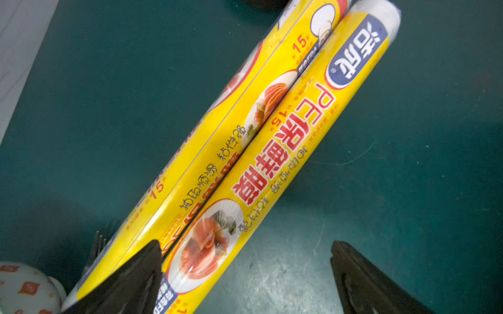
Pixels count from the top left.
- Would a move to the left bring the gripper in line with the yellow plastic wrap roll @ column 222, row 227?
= yep
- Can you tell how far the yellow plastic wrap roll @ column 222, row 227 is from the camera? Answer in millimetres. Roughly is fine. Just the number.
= 116
